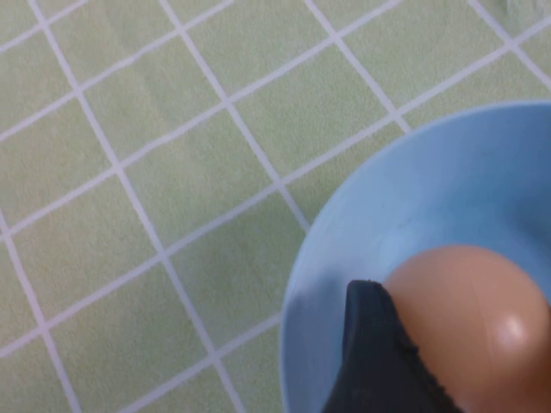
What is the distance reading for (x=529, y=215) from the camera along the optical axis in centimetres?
16.8

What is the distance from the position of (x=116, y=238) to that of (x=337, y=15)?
134 millimetres

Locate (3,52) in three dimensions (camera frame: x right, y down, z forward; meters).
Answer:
(-0.134, -0.078, 0.258)

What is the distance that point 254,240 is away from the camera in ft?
0.663

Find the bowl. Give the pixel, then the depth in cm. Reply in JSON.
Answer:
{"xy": [430, 188], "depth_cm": 16.9}

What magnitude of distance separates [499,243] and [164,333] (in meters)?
0.122

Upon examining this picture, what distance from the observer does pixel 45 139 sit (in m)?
0.236

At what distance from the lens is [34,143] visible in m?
0.236

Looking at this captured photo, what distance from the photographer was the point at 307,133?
0.213 m

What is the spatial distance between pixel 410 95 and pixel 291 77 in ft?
0.165

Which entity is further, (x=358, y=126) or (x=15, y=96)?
(x=15, y=96)

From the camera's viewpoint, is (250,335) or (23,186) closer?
(250,335)

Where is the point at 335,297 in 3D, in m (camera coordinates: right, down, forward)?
(0.018, 0.026, 0.159)

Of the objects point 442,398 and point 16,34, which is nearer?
point 442,398

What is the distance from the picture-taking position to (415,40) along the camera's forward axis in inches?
8.61

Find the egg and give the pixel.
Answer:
[468, 318]

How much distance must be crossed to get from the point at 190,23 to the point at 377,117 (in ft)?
0.327

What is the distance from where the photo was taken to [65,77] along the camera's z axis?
24.6cm

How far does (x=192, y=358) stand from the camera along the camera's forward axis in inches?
7.52
